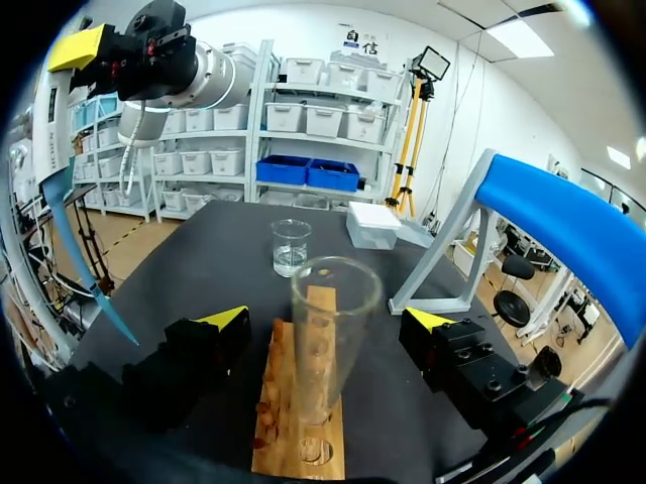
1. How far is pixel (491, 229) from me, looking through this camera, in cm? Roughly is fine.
24 centimeters, roughly.
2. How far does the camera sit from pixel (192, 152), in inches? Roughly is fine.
That's 61 inches.
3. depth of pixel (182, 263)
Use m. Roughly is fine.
It's about 0.33 meters away.
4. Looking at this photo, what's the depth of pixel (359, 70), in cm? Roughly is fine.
I'd estimate 131 centimeters.
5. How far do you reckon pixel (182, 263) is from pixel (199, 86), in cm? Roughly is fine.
About 31 centimeters, straight-line.
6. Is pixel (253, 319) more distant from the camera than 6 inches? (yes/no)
yes
